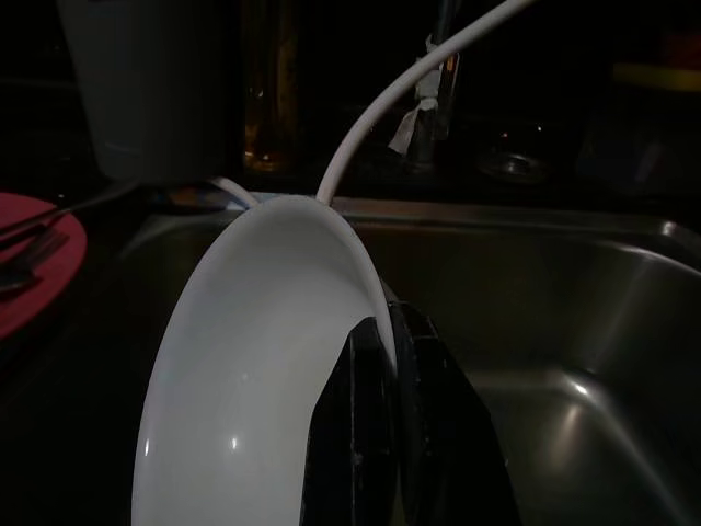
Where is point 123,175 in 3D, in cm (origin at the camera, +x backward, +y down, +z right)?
(-34.5, -6.0, -17.9)

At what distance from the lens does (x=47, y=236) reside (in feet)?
0.813

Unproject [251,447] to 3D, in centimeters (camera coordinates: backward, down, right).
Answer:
(-15.7, 7.1, -3.5)

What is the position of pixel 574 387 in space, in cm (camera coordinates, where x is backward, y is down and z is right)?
(-43.0, 13.5, 22.4)

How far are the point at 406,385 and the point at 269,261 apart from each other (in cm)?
8.8

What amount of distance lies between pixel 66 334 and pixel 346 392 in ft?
0.723

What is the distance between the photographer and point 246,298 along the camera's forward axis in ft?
0.537

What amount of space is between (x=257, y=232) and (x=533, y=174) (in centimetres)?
38.4

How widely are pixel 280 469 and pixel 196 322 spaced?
0.062 meters

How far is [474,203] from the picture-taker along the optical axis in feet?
1.342

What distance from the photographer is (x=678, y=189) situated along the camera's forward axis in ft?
1.362

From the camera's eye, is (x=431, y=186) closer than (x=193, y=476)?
No

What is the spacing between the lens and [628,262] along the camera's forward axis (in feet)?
1.250

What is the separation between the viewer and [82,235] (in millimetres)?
247

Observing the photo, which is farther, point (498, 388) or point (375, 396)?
point (498, 388)

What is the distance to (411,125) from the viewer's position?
0.390m

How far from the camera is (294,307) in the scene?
15.7 centimetres

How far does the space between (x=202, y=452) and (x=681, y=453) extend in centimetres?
39.3

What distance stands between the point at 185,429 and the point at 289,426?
4.2cm

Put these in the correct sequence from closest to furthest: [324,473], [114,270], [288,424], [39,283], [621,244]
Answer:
[324,473], [288,424], [39,283], [114,270], [621,244]

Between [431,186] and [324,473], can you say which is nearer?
[324,473]

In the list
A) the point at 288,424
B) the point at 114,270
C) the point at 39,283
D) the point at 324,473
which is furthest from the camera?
the point at 114,270

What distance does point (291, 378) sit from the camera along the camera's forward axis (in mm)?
156
